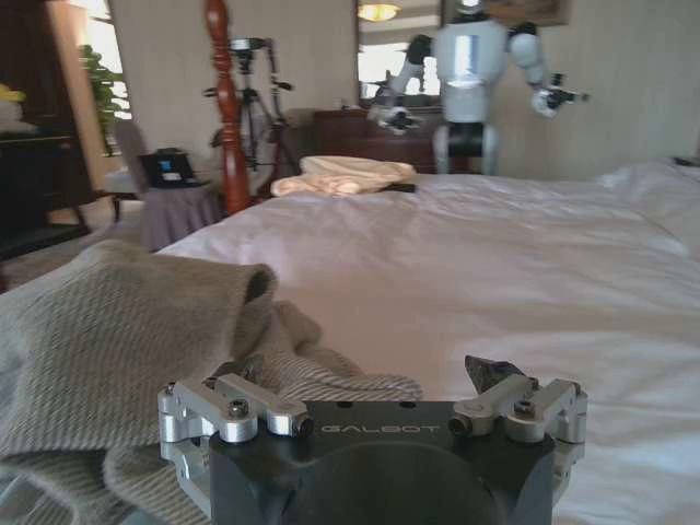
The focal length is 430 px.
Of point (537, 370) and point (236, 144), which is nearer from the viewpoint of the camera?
point (537, 370)

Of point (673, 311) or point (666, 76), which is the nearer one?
point (673, 311)

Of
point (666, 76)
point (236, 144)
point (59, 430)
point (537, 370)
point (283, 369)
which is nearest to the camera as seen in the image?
point (59, 430)

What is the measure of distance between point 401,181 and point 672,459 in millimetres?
1232

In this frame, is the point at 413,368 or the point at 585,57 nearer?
the point at 413,368

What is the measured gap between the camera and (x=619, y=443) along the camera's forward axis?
35.8 cm

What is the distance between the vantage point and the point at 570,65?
3059mm

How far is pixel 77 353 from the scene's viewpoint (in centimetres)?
27.7

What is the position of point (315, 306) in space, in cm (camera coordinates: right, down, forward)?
(-4.3, 5.9, 62.5)

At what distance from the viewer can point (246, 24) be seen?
11.942 feet

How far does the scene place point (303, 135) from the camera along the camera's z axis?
364.5cm

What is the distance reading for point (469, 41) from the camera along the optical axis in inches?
64.34

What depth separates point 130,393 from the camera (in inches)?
11.14

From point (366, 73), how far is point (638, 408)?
348.4cm

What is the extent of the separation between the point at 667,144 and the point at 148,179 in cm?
366.0

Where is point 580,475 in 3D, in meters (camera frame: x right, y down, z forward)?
(0.183, 0.163, 0.331)

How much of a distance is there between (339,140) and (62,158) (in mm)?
2180

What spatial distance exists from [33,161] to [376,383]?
12.459 ft

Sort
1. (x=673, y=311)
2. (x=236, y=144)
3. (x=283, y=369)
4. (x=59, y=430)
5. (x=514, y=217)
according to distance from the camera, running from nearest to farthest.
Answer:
(x=59, y=430)
(x=283, y=369)
(x=673, y=311)
(x=514, y=217)
(x=236, y=144)

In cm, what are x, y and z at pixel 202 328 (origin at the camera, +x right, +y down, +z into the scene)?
(-11.3, 5.0, 34.2)

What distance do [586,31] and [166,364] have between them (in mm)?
3644

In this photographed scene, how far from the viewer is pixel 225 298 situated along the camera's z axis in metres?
0.380

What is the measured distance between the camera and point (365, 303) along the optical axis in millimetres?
631
